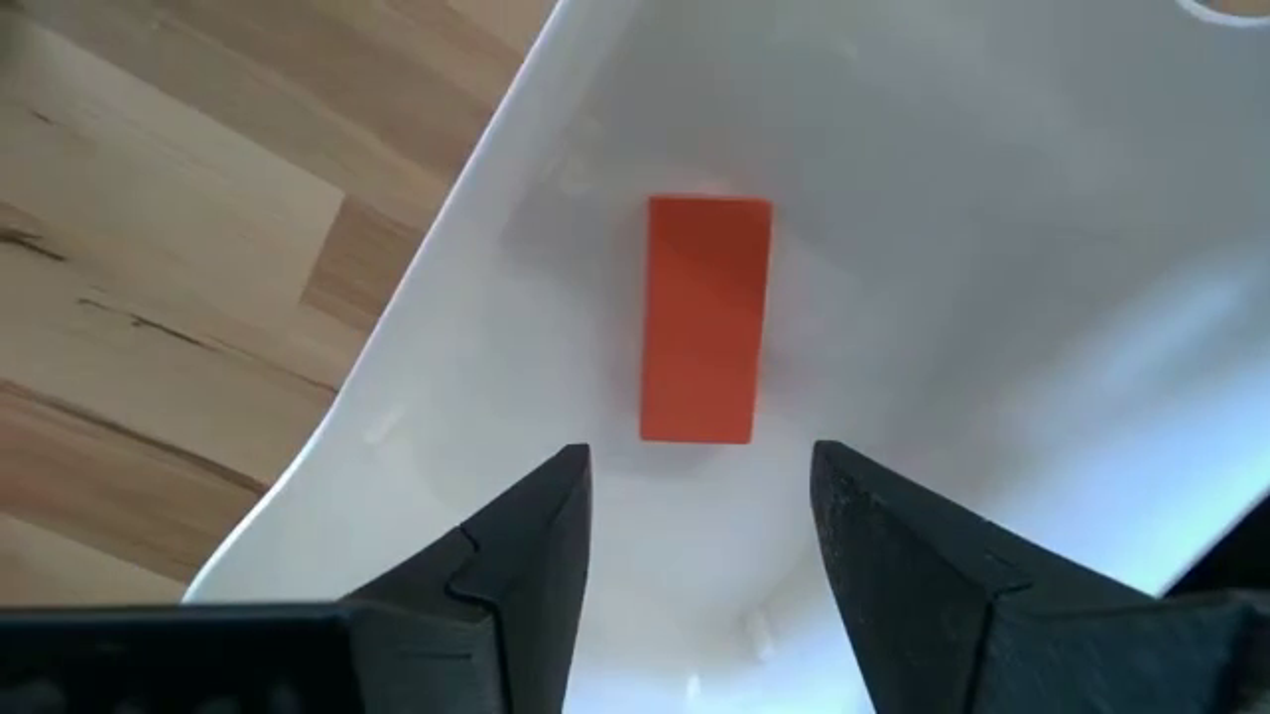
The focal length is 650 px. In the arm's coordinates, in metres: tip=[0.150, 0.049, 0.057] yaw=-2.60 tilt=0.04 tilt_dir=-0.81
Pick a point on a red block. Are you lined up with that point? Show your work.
Red block: pixel (705, 320)
Where the gripper would land: (693, 366)
Gap right in the picture: about 0.003 m
Gap up in the picture: about 0.012 m
Picture right, in the arm's axes = (cos(yaw), sin(yaw)) = (cos(-2.60), sin(-2.60)) = (-0.857, -0.516)
Picture up, in the arm's axes = (-sin(yaw), cos(yaw)) = (0.516, -0.857)
Move = gap right * picture right + gap up * picture up = 0.003 * (-0.857, -0.516) + 0.012 * (0.516, -0.857) = (0.004, -0.012) m
Target = tip + move = (0.150, 0.049) + (0.004, -0.012) = (0.154, 0.037) m
Length of the move = sqrt(0.004^2 + (-0.012)^2) = 0.013 m
Lined up (within 0.02 m)? 0.013 < 0.02, so yes
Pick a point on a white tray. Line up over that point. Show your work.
White tray: pixel (953, 260)
Where the gripper would land: (693, 366)
Gap right in the picture: about 0.069 m
Gap up in the picture: about 0.024 m
Picture right, in the arm's axes = (cos(yaw), sin(yaw)) = (cos(-2.60), sin(-2.60)) = (-0.857, -0.516)
Picture up, in the arm's axes = (-sin(yaw), cos(yaw)) = (0.516, -0.857)
Move = gap right * picture right + gap up * picture up = 0.069 * (-0.857, -0.516) + 0.024 * (0.516, -0.857) = (-0.047, -0.056) m
Target = tip + move = (0.150, 0.049) + (-0.047, -0.056) = (0.103, -0.007) m
Length of the move = sqrt((-0.047)^2 + (-0.056)^2) = 0.073 m
Already lined up (within 0.02 m)? 0.073 >= 0.02, so no
